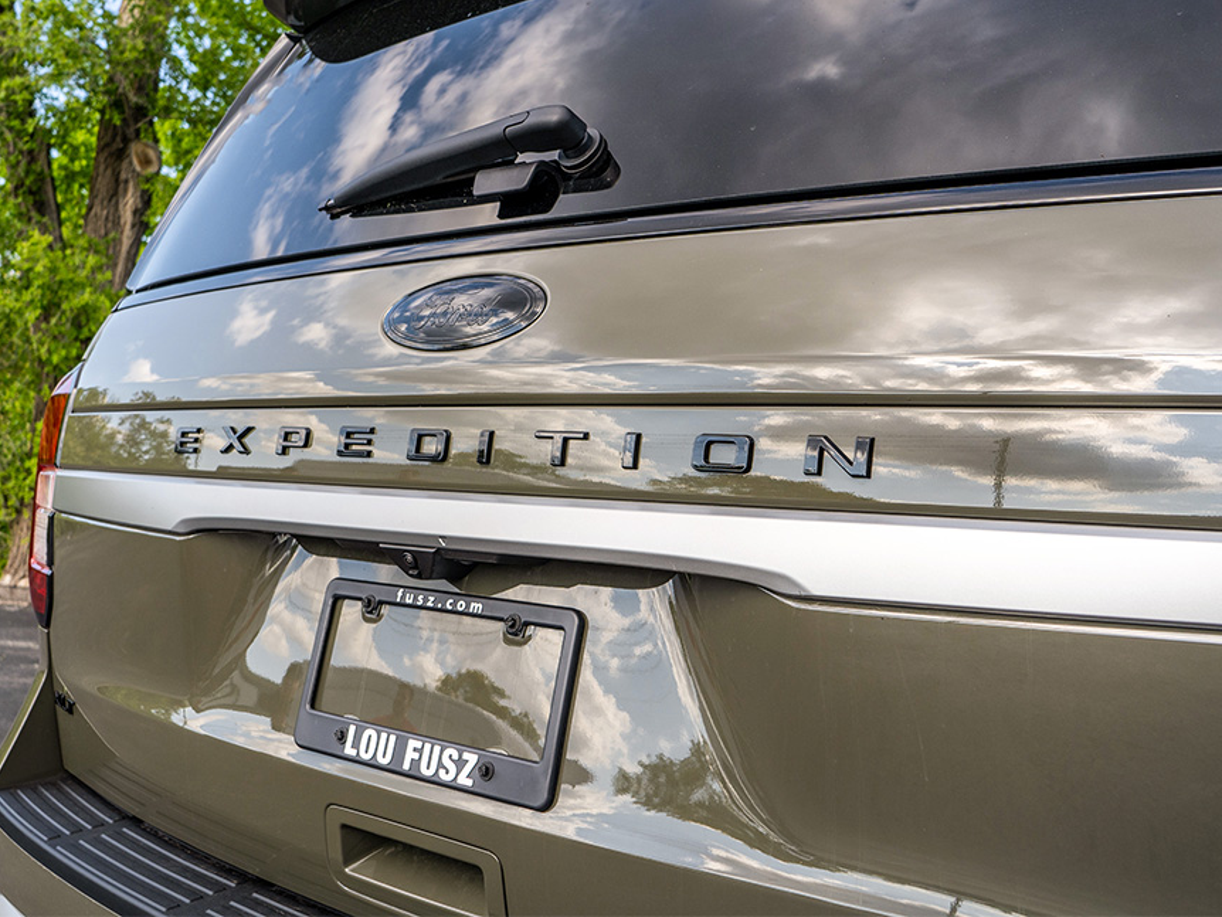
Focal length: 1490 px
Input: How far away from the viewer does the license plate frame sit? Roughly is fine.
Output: 1.5 metres
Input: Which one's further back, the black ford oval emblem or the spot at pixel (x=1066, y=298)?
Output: the black ford oval emblem
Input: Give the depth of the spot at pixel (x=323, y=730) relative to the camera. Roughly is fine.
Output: 1.6 metres
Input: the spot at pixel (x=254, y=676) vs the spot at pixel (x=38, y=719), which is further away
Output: the spot at pixel (x=38, y=719)
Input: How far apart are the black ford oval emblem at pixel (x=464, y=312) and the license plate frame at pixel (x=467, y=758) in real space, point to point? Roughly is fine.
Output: 0.5 metres
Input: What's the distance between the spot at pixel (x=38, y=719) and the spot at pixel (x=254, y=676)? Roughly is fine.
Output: 0.5 metres
